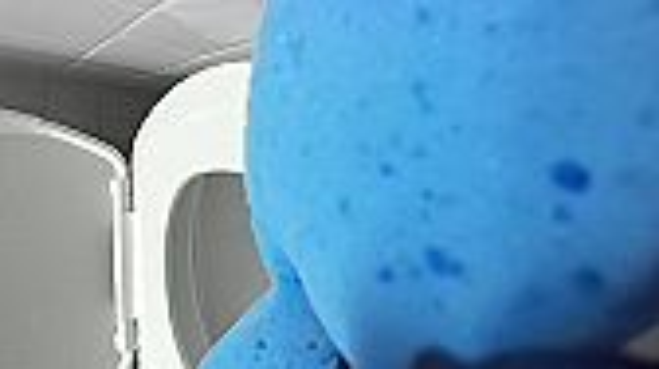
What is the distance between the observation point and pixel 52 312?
384mm

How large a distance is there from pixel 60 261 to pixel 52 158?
117 millimetres

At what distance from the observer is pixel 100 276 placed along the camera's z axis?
1.333 feet

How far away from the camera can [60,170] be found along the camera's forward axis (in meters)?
0.393

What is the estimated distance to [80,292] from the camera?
1.302 ft

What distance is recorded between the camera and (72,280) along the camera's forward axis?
394 millimetres

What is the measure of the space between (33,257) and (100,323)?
0.105 m

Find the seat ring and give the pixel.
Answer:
(158,178)

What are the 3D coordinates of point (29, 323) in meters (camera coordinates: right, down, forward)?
(-0.320, 0.150, 0.373)

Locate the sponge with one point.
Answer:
[453,178]

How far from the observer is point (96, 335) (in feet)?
1.317

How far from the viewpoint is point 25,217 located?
0.376 metres

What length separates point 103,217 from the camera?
411mm

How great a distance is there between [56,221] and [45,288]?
0.075 m

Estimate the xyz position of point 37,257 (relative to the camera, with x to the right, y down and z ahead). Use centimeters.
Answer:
(-31.6, 7.8, 38.0)

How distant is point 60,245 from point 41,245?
1.8cm
